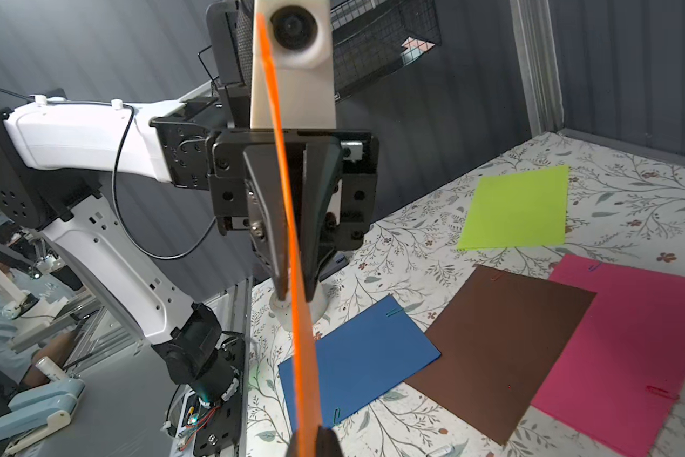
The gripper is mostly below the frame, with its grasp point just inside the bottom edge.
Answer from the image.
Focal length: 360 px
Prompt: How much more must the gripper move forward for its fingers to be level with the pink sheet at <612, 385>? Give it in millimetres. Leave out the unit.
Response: 190

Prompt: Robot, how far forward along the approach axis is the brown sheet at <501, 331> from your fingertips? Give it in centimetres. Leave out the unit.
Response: 29

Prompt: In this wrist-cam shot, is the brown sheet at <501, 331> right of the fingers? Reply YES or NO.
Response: YES.

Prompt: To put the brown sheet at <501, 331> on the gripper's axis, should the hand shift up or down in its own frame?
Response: down

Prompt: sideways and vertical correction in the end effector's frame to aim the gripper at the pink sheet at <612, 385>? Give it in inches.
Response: right 11, down 7

